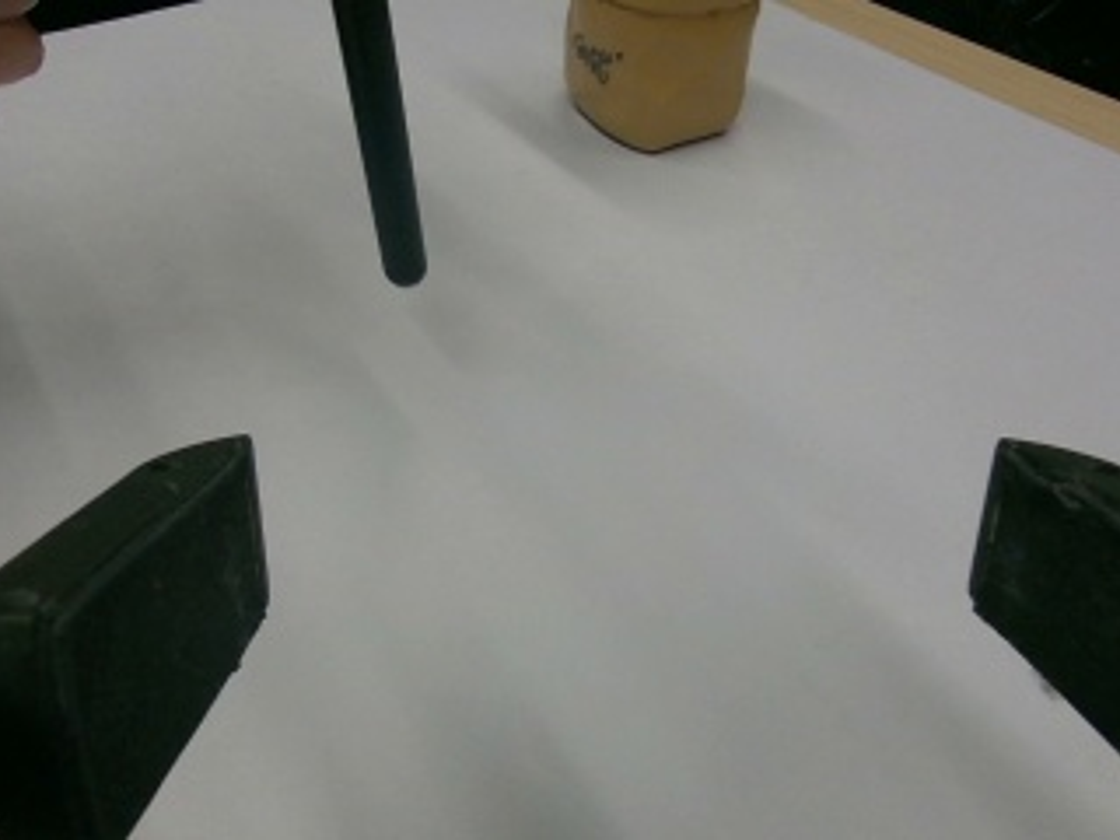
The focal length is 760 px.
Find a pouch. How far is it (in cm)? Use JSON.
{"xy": [659, 68], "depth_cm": 29.8}
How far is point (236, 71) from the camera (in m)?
0.376
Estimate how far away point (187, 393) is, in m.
0.228
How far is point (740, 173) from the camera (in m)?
0.317
